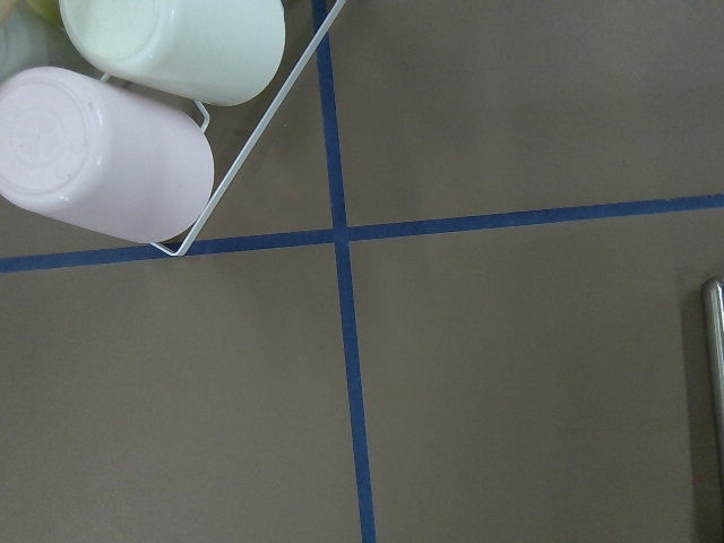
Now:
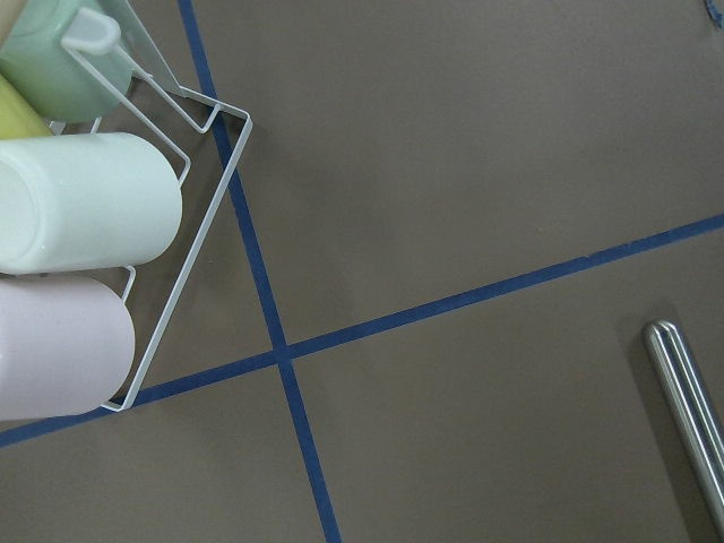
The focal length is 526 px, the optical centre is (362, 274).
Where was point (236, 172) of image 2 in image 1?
[327, 37]
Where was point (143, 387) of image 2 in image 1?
[198, 238]
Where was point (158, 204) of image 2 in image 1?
[263, 42]
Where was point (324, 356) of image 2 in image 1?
[381, 245]
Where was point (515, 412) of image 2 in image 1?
[556, 337]
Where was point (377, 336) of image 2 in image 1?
[438, 236]
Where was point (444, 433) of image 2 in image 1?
[482, 343]
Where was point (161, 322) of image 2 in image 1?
[228, 176]
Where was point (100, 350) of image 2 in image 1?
[184, 180]
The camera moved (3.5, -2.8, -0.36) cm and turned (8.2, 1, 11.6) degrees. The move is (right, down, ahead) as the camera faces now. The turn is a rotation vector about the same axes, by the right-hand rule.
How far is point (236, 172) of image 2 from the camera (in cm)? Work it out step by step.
Match in image 1: (327, 37)
Lens distortion: small
Without the rotation = (327, 37) rotated by (-8.2, -1, -11.6) degrees = (282, 134)
Disparity in x = 282 − 236 = 46 px
Pixels from centre = 282 − 362 = -80 px
Depth = (focal length × move right − pixels from centre × move ahead) / disparity = (526 × 3.5 − (-80) × (-0.36)) / 46 = (1841 − 28.8) / 46 = 1812.2 / 46 = 39.4 cm
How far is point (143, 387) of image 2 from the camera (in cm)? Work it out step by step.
Match in image 1: (198, 238)
Lens distortion: small
Without the rotation = (198, 238) rotated by (-8.2, -1, -11.6) degrees = (191, 348)
Disparity in x = 191 − 143 = 48 px
Pixels from centre = 191 − 362 = -171 px
Depth = (focal length × move right − pixels from centre × move ahead) / disparity = (526 × 3.5 − (-171) × (-0.36)) / 48 = (1841 − 61.56) / 48 = 1779.44 / 48 = 37.1 cm
